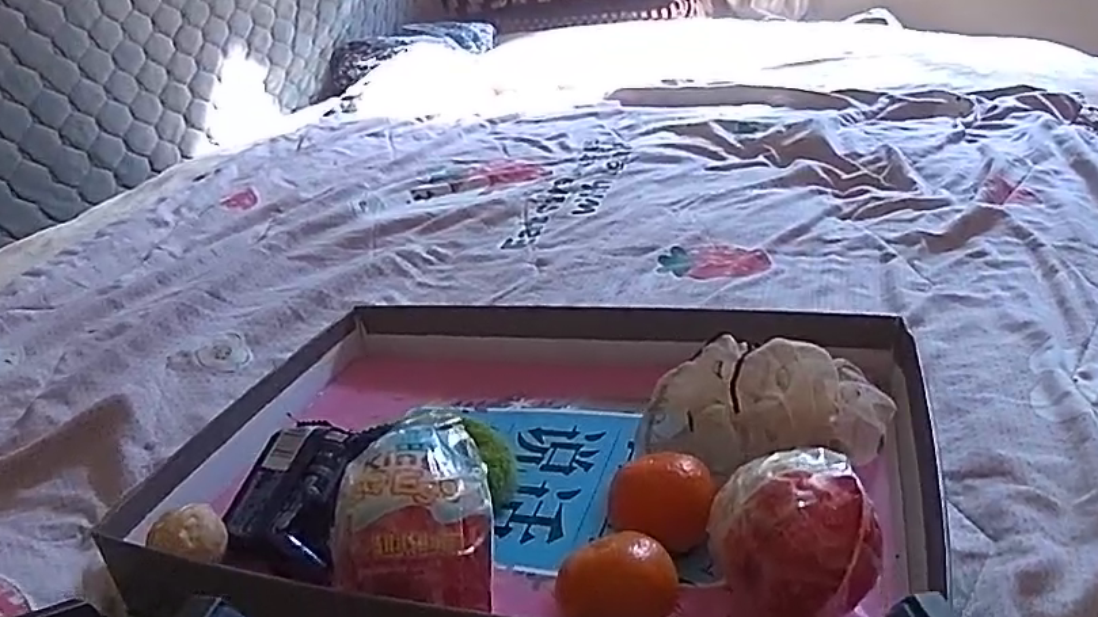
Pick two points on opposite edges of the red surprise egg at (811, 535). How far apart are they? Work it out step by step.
Physical size ≈ 4.8 cm
Edge pixels: (724, 581), (872, 504)
Size in pixels = √((872 - 724)² + (581 - 504)²) = 167 px
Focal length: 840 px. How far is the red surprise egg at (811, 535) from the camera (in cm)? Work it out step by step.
Distance from the camera = focal length · physical size / size in pixels = 840 · 4.8 / 167 = 24.1 cm
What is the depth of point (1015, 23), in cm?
241.1
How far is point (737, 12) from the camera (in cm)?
243.5
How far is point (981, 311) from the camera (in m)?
0.446
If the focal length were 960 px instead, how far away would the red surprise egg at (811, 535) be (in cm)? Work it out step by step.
Distance from the camera = focal length · physical size / size in pixels = 960 · 4.8 / 167 = 27.6 cm
